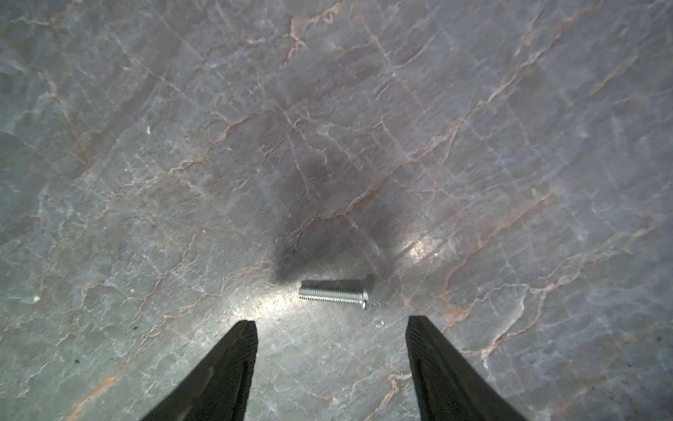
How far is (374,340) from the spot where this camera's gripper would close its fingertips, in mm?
37

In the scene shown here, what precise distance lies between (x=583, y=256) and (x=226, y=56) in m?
0.178

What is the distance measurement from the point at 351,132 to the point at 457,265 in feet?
0.249

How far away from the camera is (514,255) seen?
0.358 feet

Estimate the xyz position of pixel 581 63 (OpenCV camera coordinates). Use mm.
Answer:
(99, -51, 93)

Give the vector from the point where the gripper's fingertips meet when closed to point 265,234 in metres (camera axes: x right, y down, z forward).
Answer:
(-0.032, -0.037, 0.017)

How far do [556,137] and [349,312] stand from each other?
0.382ft

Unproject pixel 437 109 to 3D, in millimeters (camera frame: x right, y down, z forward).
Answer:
(44, -36, 98)

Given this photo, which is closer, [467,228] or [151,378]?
[467,228]

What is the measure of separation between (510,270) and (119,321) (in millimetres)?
200

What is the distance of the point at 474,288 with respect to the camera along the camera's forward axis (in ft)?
0.371

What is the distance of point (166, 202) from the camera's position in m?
0.111

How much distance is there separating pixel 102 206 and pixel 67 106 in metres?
0.043

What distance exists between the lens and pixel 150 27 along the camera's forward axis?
96mm

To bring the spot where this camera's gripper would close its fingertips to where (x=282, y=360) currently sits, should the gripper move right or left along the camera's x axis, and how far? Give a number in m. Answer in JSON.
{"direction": "left", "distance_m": 0.027}

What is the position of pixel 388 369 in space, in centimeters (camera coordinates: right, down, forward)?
(3.0, 8.2, 12.4)

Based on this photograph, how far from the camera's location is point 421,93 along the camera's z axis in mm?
97

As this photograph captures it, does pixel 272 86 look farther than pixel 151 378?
No

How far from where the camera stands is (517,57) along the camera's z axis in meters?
0.093

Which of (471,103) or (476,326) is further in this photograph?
(476,326)

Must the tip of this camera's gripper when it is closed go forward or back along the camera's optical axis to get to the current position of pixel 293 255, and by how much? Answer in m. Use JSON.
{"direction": "forward", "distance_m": 0.018}

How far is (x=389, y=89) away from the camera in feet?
0.319

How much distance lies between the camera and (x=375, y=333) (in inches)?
4.72

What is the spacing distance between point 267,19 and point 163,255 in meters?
0.112

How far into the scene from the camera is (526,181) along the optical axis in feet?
0.336
